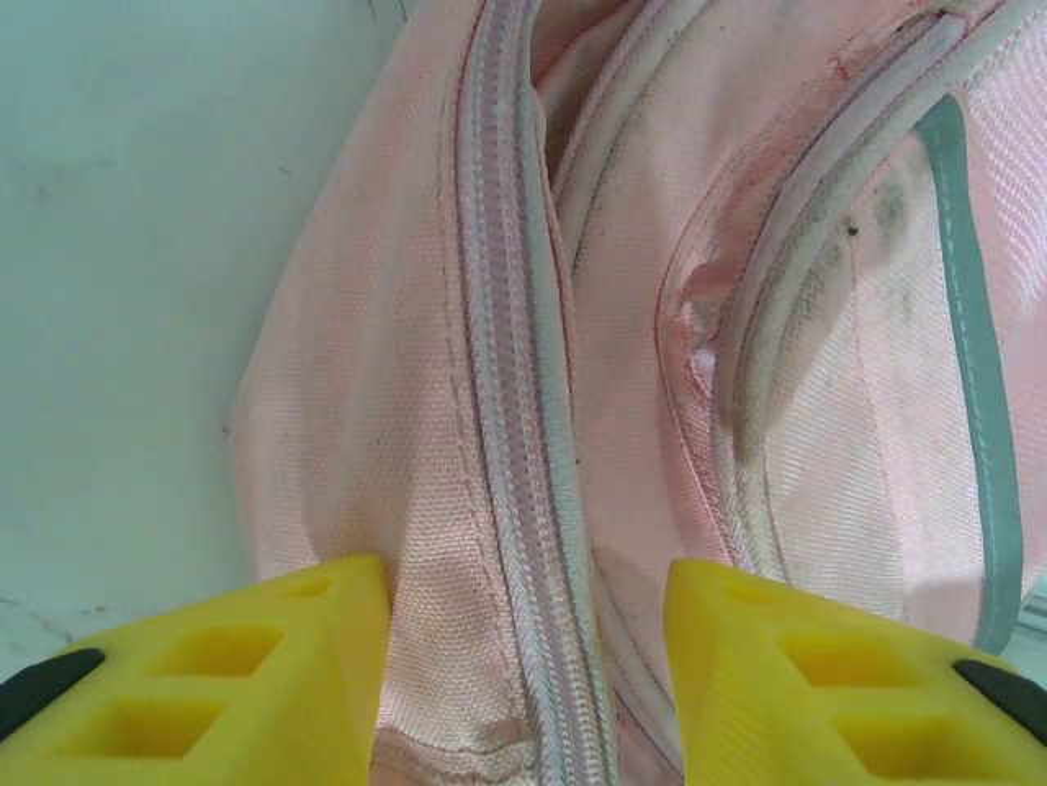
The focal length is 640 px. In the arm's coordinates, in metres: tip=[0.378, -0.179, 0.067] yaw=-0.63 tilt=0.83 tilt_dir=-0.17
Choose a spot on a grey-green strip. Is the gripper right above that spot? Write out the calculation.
Grey-green strip: at (939, 130)
Spot straight below the gripper: (527, 589)
Gap right in the image ≈ 0.091 m
Gap up in the image ≈ 0.075 m
Image right, in the arm's axes = (cos(yaw), sin(yaw)) = (cos(-0.63), sin(-0.63)) = (0.808, -0.589)
Image up, in the arm's axes = (-sin(yaw), cos(yaw)) = (0.589, 0.808)
Move = gap right × image right + gap up × image up = 0.091 × (0.808, -0.589) + 0.075 × (0.589, 0.808) = (0.118, 0.007) m
New position = tip + move = (0.378, -0.179) + (0.118, 0.007) = (0.496, -0.172) m
Length of the move = √(0.118² + 0.007²) = 0.118 m
Lined up (within 0.02 m)? 0.118 ≥ 0.02, so no
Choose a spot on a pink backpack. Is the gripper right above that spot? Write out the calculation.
Pink backpack: at (660, 282)
Spot straight below the gripper: (527, 589)
Gap right in the image ≈ 0.046 m
Gap up in the image ≈ 0.044 m
Image right, in the arm's axes = (cos(yaw), sin(yaw)) = (cos(-0.63), sin(-0.63)) = (0.808, -0.589)
Image up, in the arm's axes = (-sin(yaw), cos(yaw)) = (0.589, 0.808)
Move = gap right × image right + gap up × image up = 0.046 × (0.808, -0.589) + 0.044 × (0.589, 0.808) = (0.063, 0.008) m
New position = tip + move = (0.378, -0.179) + (0.063, 0.008) = (0.441, -0.171) m
Length of the move = √(0.063² + 0.008²) = 0.064 m
Lined up (within 0.02 m)? 0.064 ≥ 0.02, so no
